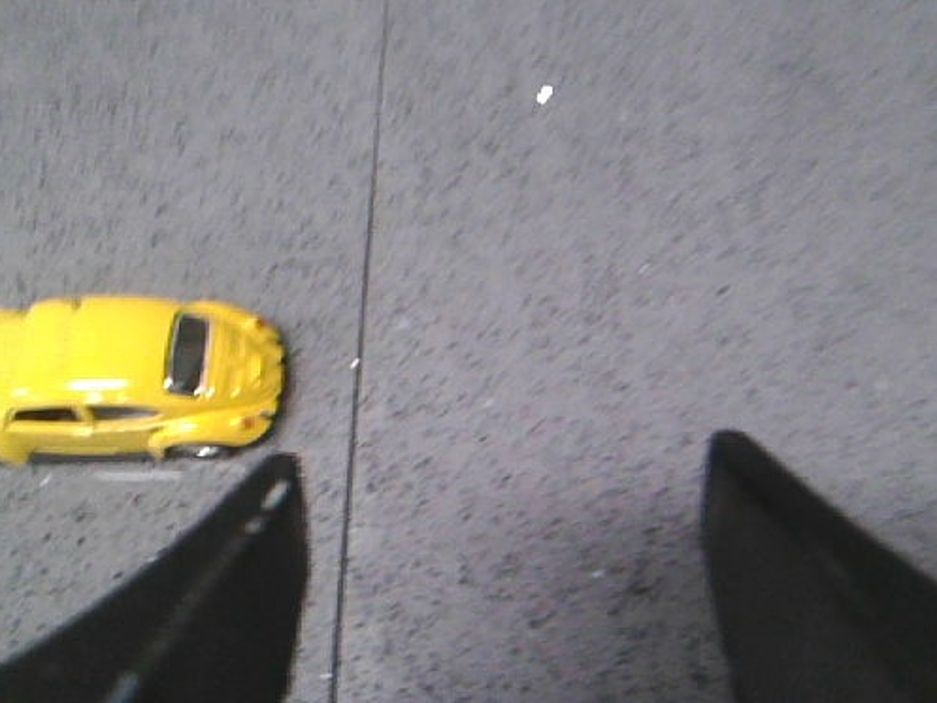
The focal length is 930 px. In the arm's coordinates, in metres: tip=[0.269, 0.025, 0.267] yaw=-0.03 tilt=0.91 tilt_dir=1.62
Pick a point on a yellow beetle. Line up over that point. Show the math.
Yellow beetle: pixel (89, 376)
Where the gripper would land: (577, 683)
Gap right in the picture: about -0.131 m
Gap up in the picture: about 0.078 m
Picture right, in the arm's axes = (cos(yaw), sin(yaw)) = (cos(-0.03), sin(-0.03)) = (1.000, -0.030)
Picture up, in the arm's axes = (-sin(yaw), cos(yaw)) = (0.030, 1.000)
Move = gap right * picture right + gap up * picture up = -0.131 * (1.000, -0.030) + 0.078 * (0.030, 1.000) = (-0.129, 0.082) m
Goal = tip + move = (0.269, 0.025) + (-0.129, 0.082) = (0.140, 0.107) m
Length of the move = sqrt((-0.129)^2 + 0.082^2) = 0.153 m
Lined up to begin with (within 0.02 m)? 0.153 >= 0.02, so no
